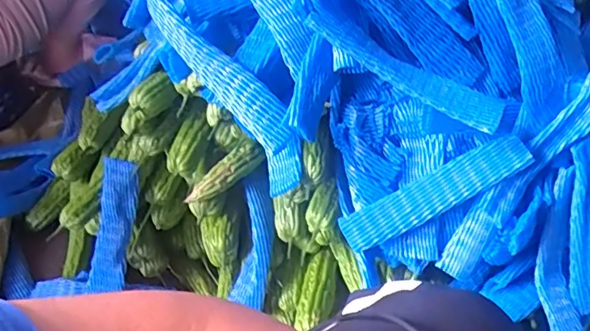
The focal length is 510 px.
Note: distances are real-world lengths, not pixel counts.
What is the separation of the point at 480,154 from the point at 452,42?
14.6 centimetres

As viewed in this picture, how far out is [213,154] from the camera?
0.770 m

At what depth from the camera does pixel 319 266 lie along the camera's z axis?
781mm

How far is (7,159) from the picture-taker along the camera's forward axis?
105.0 centimetres

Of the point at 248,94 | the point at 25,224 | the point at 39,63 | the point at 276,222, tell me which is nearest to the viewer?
the point at 248,94

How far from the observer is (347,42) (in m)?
0.570

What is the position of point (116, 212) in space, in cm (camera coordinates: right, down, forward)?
(-26.9, 7.3, 78.9)

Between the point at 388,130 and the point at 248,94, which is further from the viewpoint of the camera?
the point at 388,130

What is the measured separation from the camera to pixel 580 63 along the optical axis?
703 millimetres

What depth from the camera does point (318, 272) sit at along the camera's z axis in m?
0.769

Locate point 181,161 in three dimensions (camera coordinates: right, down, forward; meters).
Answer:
(-0.160, -0.005, 0.738)

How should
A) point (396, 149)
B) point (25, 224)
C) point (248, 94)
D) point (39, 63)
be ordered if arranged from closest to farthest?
point (248, 94)
point (396, 149)
point (25, 224)
point (39, 63)

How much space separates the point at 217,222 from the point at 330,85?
285 millimetres

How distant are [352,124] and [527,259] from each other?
12.13 inches

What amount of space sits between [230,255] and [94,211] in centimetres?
21.0

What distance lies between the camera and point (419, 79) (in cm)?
58.7

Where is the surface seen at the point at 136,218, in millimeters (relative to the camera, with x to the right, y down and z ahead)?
(-250, 85, 822)

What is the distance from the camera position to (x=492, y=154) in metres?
0.606

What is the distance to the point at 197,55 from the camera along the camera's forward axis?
1.975 ft

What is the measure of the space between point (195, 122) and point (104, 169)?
15.8 cm

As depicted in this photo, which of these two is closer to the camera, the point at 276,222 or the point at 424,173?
the point at 424,173

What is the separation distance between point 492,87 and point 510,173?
125mm

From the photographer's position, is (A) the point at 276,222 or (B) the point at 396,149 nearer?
(B) the point at 396,149
